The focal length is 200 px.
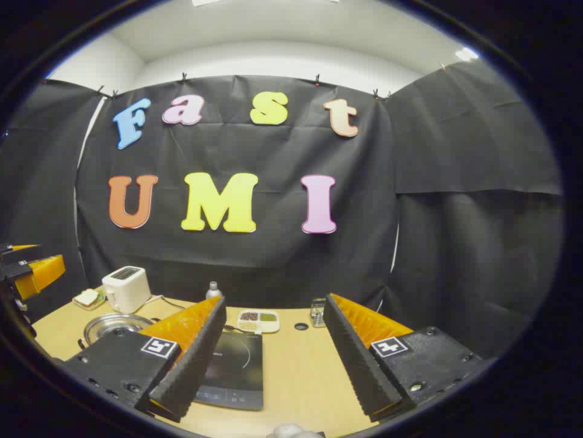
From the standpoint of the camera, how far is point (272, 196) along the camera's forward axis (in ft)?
2.953

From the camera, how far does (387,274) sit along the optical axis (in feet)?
3.008

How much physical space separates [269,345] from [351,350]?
59.0cm

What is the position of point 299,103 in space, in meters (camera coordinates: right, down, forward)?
(0.066, -0.747, 0.933)

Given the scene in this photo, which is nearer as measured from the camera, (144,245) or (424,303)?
(424,303)

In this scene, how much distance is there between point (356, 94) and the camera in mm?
976

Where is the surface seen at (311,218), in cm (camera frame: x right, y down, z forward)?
(9.1, -0.5, 89.6)

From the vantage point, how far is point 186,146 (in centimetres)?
82.4

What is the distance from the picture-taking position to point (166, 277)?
0.796 metres

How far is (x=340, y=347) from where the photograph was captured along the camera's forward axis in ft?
0.305

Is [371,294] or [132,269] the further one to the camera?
[371,294]

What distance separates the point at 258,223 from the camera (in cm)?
88.7

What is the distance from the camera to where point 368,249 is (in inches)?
35.83

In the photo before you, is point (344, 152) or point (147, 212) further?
point (344, 152)

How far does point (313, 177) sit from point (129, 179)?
96.3 centimetres

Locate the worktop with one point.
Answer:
(301, 371)

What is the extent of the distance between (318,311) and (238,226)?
54.0 cm

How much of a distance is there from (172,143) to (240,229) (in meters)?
0.632
